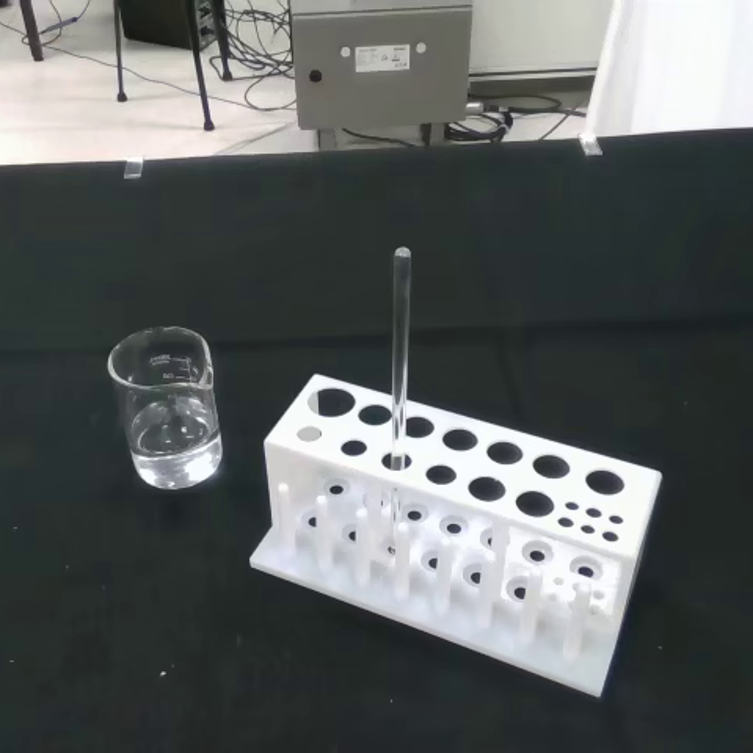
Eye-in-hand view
- What's the camera's distance to the white test tube rack? Reply in plain English.
- I'd say 58.5 cm.
- How long is the white test tube rack? Reply in plain English.
- Around 22.7 cm, longest side.
- The white test tube rack width? Reply in plain English.
- Probably around 13.2 cm.
